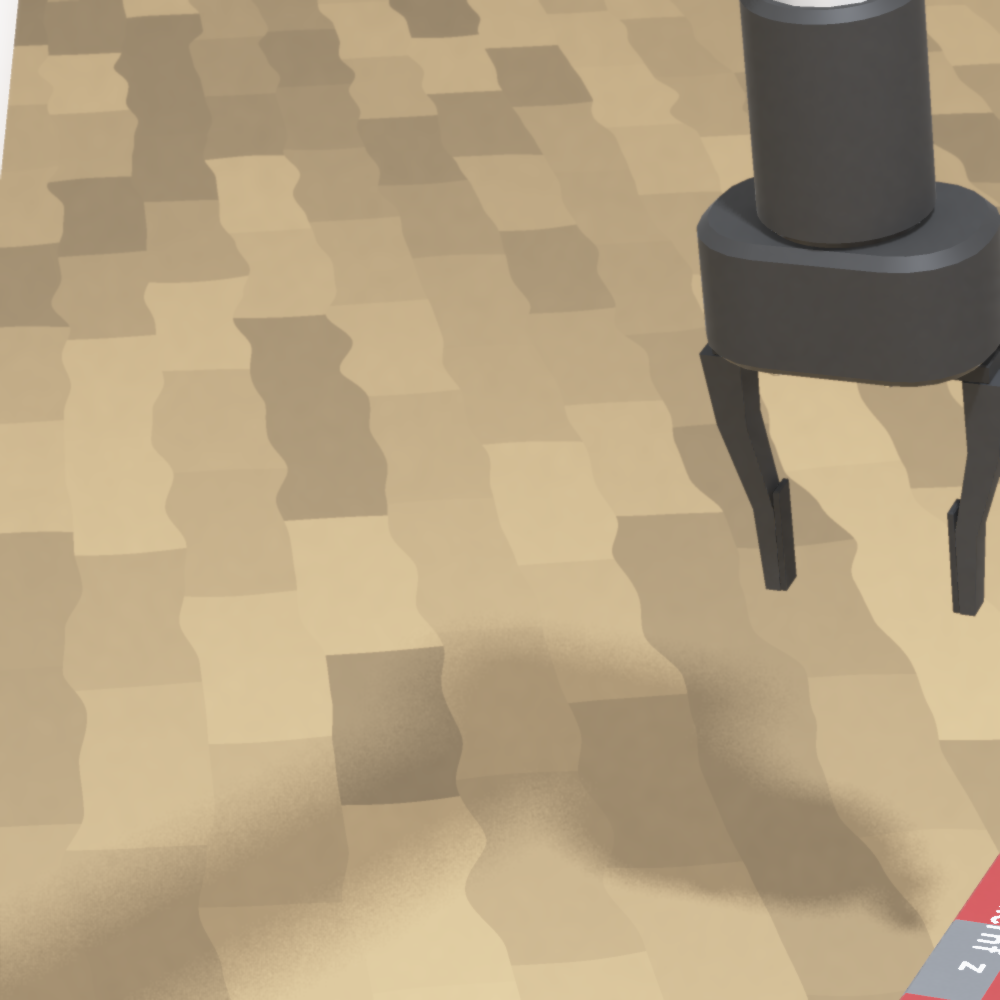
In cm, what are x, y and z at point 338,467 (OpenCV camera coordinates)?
(-7.1, -1.4, 180.7)

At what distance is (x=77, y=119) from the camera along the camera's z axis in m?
2.402

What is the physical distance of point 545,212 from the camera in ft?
7.186

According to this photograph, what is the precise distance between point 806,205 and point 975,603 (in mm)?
145

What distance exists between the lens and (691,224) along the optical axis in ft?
7.093

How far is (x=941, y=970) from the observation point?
2.416 feet

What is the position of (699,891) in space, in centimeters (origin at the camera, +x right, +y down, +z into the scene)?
(6.7, 13.2, 138.8)

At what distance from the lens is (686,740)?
1510mm

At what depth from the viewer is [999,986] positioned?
2.394 feet

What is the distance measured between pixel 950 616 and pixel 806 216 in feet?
1.601

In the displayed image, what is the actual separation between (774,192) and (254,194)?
1098 millimetres

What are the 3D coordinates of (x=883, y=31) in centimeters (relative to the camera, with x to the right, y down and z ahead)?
(10.6, -12.9, 113.2)

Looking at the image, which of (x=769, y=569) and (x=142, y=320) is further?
(x=142, y=320)

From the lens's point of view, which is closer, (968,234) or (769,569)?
(968,234)

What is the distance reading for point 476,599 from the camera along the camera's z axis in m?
1.651

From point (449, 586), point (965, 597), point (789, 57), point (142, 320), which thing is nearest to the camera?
point (789, 57)

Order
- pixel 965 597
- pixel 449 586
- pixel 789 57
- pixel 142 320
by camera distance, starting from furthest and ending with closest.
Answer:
pixel 142 320 → pixel 449 586 → pixel 965 597 → pixel 789 57

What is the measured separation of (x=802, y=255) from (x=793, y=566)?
0.419ft

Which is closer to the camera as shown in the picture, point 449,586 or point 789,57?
point 789,57

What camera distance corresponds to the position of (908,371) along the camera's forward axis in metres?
1.170

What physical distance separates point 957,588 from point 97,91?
1.322 meters

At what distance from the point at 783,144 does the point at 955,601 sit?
0.532 ft

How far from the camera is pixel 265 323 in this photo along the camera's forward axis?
201.2 cm
